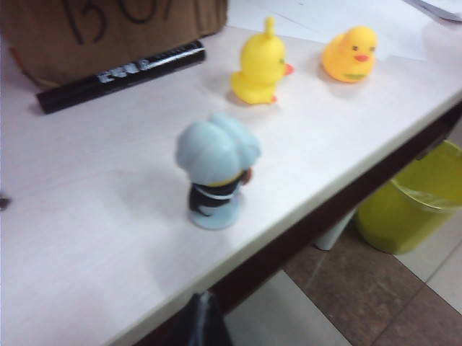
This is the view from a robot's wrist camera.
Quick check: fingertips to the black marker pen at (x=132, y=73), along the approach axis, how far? Around 202mm forward.
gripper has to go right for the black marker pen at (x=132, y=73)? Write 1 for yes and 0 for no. 0
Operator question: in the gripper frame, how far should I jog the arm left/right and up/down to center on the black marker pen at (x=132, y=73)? Shift 76mm left and 22mm up.
